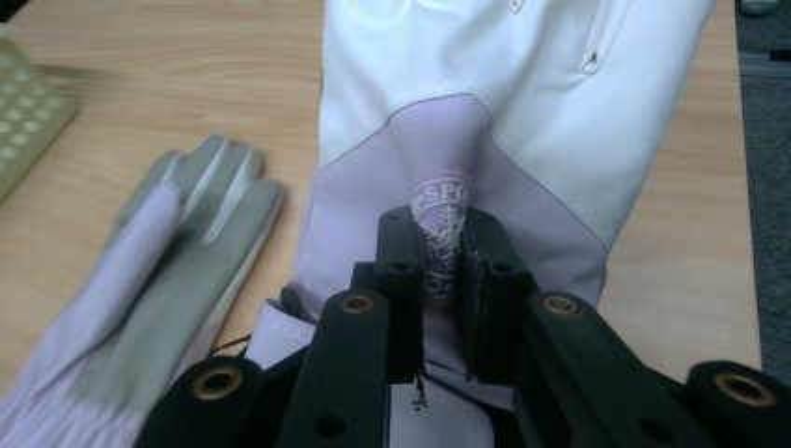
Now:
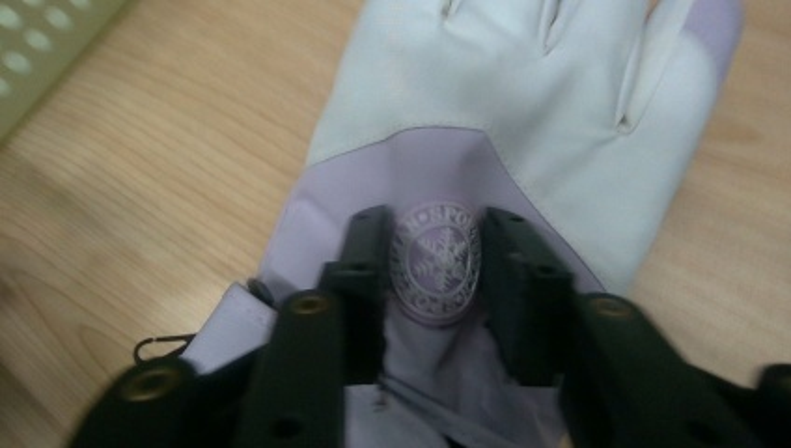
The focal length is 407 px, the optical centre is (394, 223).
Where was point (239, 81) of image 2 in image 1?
[53, 252]
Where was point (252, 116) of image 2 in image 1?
[59, 272]
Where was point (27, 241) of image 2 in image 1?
out of view
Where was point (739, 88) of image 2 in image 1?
hidden
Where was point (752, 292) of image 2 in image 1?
hidden
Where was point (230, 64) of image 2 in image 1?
[48, 242]
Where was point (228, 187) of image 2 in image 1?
[37, 324]
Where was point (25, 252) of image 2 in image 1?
out of view
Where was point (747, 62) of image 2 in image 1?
hidden
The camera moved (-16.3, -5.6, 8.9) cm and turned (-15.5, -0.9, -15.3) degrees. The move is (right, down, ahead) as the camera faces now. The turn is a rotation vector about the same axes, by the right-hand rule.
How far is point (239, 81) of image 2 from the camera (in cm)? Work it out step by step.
Same point in image 1: (53, 252)
Lens distortion: small
Without the rotation = (53, 252) rotated by (15.5, 0.9, 15.3) degrees = (67, 48)
Parallax in x = 67 - 239 = -172 px
Pixels from centre = 67 - 394 = -327 px
Depth = (focal length * move right - pixels from centre * move ahead) / parallax = (407 * (-16.3) - (-327) * 8.9) / (-172) = (-6634.1 - (-2910.3)) / (-172) = -3723.8 / (-172) = 21.7 cm
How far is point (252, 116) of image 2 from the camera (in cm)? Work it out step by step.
Same point in image 1: (59, 272)
Lens distortion: small
Without the rotation = (59, 272) rotated by (15.5, 0.9, 15.3) degrees = (72, 71)
Parallax in x = 72 - 252 = -180 px
Pixels from centre = 72 - 394 = -322 px
Depth = (focal length * move right - pixels from centre * move ahead) / parallax = (407 * (-16.3) - (-322) * 8.9) / (-180) = (-6634.1 - (-2865.8)) / (-180) = -3768.3 / (-180) = 20.9 cm
